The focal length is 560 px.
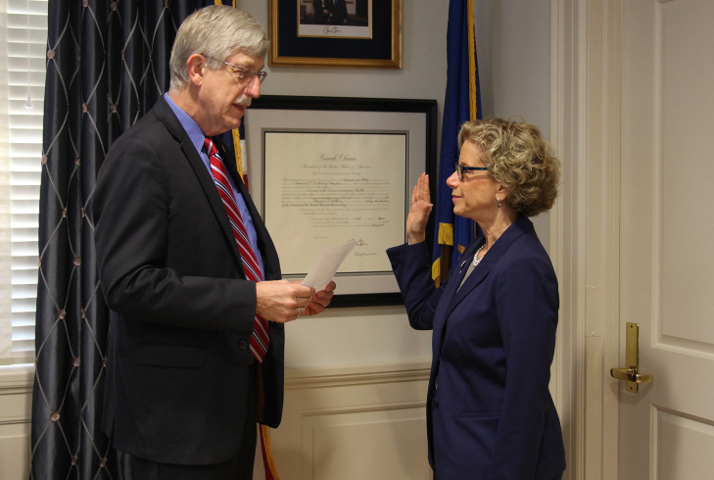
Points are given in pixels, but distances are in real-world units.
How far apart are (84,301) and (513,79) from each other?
1.87 metres

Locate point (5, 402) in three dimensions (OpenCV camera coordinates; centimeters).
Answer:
(-131, 60, 208)

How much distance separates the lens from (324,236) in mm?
2371

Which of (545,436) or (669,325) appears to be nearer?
(545,436)

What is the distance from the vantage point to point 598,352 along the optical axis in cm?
194

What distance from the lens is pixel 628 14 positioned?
1903 millimetres

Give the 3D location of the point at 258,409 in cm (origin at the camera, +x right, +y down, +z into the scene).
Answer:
(-29, 50, 166)

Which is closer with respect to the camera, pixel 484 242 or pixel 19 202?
pixel 484 242

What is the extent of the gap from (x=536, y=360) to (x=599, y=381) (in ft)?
2.56

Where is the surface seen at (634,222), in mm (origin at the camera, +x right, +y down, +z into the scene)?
(944, -58, 1906)

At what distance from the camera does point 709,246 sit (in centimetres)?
168

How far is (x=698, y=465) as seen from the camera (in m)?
1.72

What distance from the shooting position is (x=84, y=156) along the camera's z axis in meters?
2.05

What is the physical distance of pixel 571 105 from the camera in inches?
76.0

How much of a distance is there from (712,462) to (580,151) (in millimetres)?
1043

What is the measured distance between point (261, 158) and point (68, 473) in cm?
139

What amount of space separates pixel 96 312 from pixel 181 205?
98 cm

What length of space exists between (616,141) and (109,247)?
64.5 inches

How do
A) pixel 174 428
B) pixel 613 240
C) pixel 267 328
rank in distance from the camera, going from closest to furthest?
pixel 174 428 < pixel 267 328 < pixel 613 240

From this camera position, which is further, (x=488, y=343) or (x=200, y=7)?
(x=200, y=7)

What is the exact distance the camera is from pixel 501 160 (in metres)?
1.51

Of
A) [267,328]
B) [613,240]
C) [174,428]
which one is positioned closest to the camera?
[174,428]

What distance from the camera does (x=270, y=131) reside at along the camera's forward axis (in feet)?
7.54
